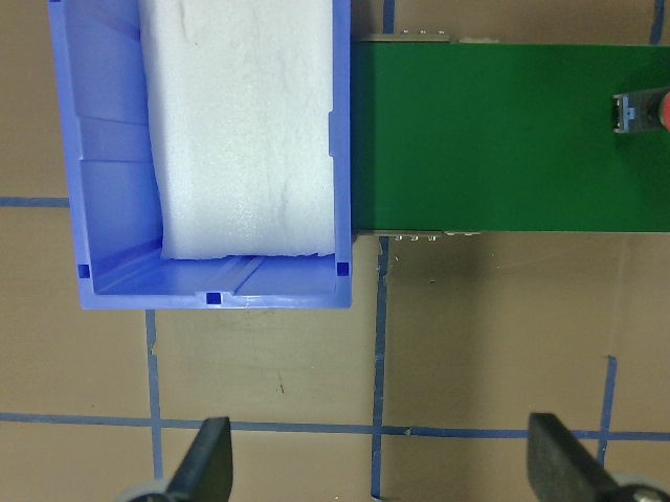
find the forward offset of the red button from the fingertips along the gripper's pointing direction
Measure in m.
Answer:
0.220 m from the fingertips.
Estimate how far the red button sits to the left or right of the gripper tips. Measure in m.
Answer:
It comes to 0.215 m to the right.
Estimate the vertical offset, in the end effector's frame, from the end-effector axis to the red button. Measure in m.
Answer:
0.138 m up in the wrist view.
